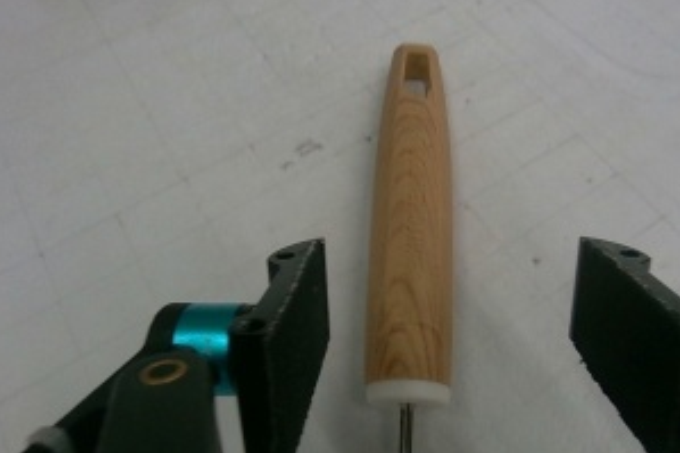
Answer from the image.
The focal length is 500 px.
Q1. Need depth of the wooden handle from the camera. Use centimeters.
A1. About 12.4cm

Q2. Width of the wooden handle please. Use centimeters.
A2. About 2.2cm

